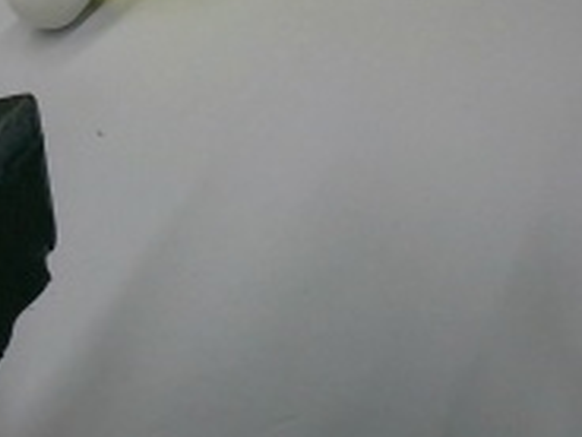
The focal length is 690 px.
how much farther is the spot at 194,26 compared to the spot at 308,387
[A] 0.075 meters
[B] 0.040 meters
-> [A]
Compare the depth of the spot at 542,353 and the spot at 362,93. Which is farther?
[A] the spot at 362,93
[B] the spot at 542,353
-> [A]
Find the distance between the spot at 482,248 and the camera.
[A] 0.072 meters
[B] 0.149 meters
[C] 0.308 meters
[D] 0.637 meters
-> [B]
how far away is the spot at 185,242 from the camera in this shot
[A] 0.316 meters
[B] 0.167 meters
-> [B]
